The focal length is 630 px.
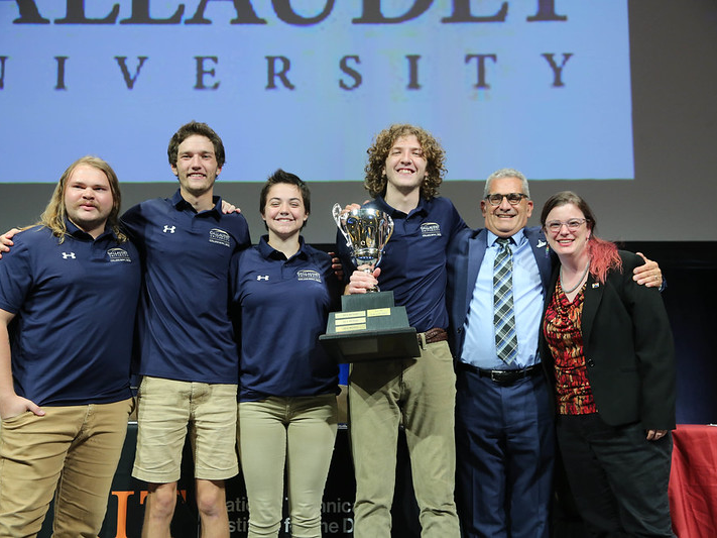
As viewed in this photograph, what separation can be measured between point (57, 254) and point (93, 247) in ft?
0.45

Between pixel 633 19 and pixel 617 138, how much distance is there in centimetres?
83

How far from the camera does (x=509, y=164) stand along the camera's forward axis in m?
4.23

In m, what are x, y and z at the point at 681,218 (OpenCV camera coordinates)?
(2.17, -0.34, 4.23)

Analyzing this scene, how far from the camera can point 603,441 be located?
8.35ft

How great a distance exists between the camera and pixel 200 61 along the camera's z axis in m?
4.23

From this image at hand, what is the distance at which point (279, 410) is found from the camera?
2.68 meters

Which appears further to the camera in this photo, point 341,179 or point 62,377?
point 341,179

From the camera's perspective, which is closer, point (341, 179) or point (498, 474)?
point (498, 474)

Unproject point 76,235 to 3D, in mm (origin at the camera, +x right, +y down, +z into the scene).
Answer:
(-1161, -137, 2596)

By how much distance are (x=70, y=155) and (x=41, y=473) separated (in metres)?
2.45

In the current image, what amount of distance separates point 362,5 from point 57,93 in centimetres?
213

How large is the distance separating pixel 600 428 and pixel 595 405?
93 mm

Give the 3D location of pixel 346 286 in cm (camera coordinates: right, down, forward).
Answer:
(-6, 8, 294)

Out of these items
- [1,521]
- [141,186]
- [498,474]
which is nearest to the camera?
[1,521]

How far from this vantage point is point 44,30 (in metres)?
4.22

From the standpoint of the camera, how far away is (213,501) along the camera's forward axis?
2.68 meters

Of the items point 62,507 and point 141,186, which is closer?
point 62,507

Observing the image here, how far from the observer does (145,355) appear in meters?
2.70

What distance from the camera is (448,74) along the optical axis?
425 centimetres

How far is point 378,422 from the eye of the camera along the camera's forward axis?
265cm

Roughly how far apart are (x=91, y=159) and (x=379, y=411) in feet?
5.28

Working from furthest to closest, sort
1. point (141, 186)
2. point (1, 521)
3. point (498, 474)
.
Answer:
point (141, 186) > point (498, 474) > point (1, 521)
